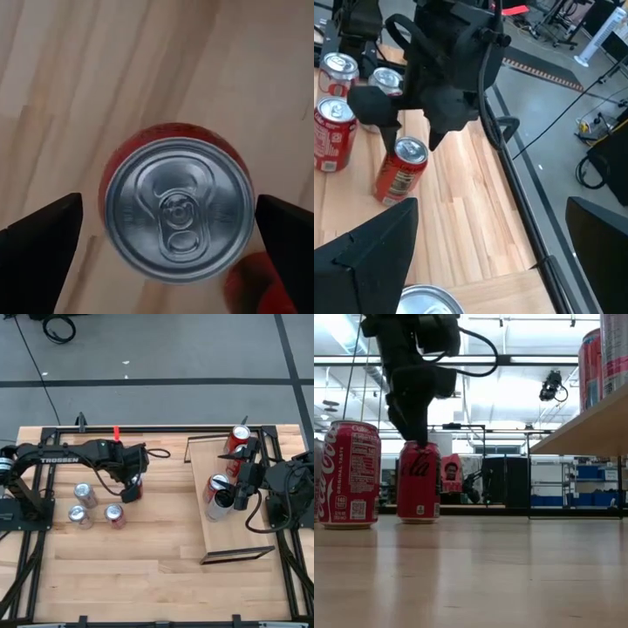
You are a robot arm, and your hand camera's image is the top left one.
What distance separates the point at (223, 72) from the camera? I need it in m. Approx. 0.218 meters.
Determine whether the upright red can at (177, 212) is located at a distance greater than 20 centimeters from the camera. No.
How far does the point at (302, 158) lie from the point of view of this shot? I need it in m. Approx. 0.224 meters.
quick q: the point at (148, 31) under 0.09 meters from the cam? No.
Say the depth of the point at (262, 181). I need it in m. Approx. 0.225 meters.
